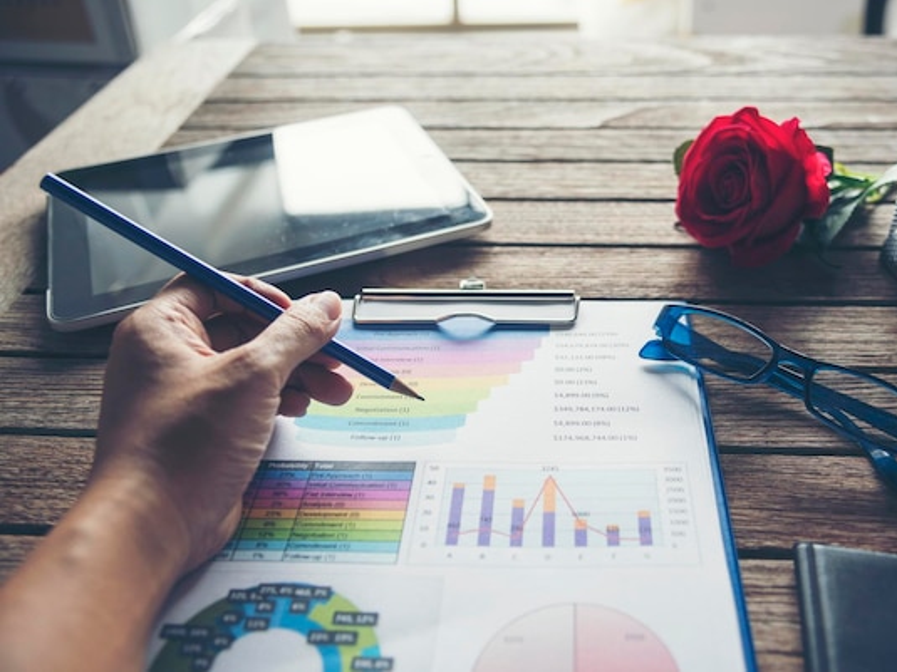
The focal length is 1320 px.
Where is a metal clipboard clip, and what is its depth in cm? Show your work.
Location: (465, 307)
Edges: (354, 307), (577, 307)
Size in the image = 577 − 354 = 223 px
Real size ≈ 10.4 cm
Distance = focal length × real size ÷ size in the image = 1320 × 10.4 ÷ 223 = 61.6 cm
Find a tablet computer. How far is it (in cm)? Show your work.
Location: (259, 210)
Edges: (51, 250), (456, 170)
Size in the image = √((456 − 51)² + (250 − 170)²) = 413 px
Real size ≈ 21.5 cm
Distance = focal length × real size ÷ size in the image = 1320 × 21.5 ÷ 413 = 68.7 cm
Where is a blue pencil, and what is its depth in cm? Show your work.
Location: (208, 277)
Edges: (44, 180), (419, 398)
Size in the image = √((419 − 44)² + (398 − 180)²) = 434 px
Real size ≈ 18.2 cm
Distance = focal length × real size ÷ size in the image = 1320 × 18.2 ÷ 434 = 55.4 cm
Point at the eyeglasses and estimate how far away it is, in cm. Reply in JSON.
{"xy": [805, 382], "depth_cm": 56.2}
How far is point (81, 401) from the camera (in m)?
0.573
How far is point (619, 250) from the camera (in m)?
0.673
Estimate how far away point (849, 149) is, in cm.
77.1
